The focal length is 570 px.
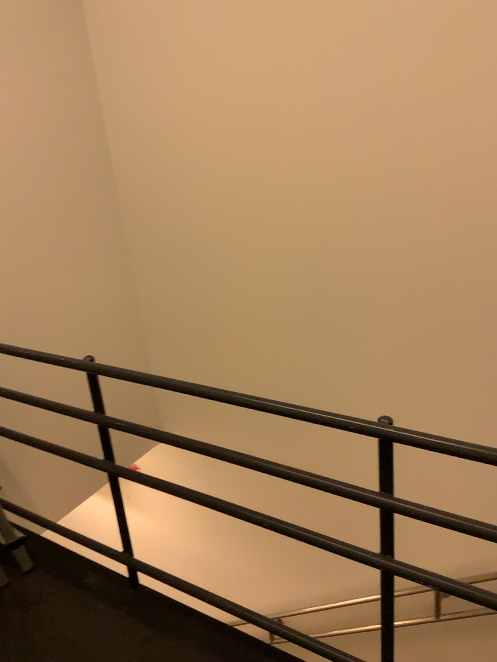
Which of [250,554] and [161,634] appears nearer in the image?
[161,634]

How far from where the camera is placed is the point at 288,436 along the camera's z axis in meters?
3.09

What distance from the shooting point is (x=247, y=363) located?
3.00 metres

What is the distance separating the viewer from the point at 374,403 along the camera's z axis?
8.76 feet

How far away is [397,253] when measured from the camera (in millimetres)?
2355

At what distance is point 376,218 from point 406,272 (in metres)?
0.25

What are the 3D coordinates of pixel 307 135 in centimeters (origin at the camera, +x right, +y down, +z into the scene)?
(24, -82, 237)

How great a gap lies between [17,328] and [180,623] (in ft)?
4.94

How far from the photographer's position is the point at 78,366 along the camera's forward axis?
1.64m

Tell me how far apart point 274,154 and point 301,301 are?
0.69 metres

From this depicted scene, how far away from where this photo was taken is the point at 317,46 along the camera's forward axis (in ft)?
7.29

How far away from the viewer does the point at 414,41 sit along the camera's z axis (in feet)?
6.63

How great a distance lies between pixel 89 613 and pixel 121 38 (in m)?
2.48

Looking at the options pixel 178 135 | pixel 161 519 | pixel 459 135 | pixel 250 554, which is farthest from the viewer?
pixel 161 519

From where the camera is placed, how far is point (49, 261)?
2777 mm

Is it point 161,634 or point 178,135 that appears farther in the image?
point 178,135

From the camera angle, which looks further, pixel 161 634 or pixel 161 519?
pixel 161 519

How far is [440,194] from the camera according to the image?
2.17 metres

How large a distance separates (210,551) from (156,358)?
4.63 ft

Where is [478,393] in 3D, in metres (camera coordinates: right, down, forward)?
(0.95, 0.26, 2.36)

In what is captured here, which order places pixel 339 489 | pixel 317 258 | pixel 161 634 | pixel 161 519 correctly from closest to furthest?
1. pixel 339 489
2. pixel 161 634
3. pixel 317 258
4. pixel 161 519

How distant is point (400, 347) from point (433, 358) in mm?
145

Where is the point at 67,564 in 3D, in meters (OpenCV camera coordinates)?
(-0.68, 0.88, 2.16)
